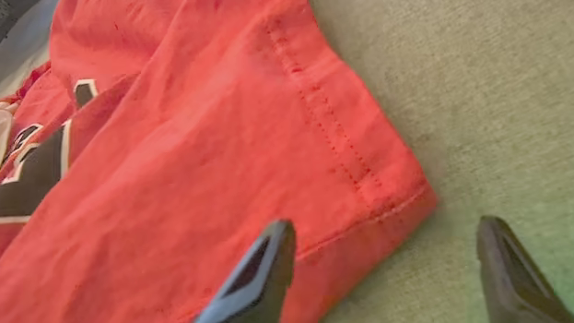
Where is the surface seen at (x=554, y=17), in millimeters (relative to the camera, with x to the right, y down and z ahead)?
(77, -42, 121)

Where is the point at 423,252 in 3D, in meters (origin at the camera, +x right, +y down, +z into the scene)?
(0.035, 0.023, 0.113)

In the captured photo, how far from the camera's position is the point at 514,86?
11.8 centimetres

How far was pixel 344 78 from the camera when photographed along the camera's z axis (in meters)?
0.14

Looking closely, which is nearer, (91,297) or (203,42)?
(91,297)

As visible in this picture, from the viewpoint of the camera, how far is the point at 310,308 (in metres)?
0.12

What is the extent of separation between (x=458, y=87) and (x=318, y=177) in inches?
1.94

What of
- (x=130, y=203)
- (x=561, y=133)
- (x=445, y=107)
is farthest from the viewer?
(x=130, y=203)

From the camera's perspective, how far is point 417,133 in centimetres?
13.1

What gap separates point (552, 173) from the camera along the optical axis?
0.10 m

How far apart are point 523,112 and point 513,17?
3.6 cm

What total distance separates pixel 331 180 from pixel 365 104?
25mm

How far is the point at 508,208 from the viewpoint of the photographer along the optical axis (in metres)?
0.10

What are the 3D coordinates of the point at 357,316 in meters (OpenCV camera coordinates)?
(0.018, 0.040, 0.118)

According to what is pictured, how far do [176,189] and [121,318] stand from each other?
0.04 m

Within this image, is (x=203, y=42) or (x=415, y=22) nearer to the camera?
(x=415, y=22)

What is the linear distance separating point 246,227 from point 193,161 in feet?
0.09

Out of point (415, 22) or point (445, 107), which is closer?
point (445, 107)

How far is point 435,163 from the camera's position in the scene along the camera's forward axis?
123 mm

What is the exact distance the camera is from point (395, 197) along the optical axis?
0.12 m

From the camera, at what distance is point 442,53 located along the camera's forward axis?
14.0cm

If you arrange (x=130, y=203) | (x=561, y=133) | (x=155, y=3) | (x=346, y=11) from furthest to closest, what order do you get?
1. (x=155, y=3)
2. (x=346, y=11)
3. (x=130, y=203)
4. (x=561, y=133)

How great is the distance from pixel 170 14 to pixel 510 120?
166mm
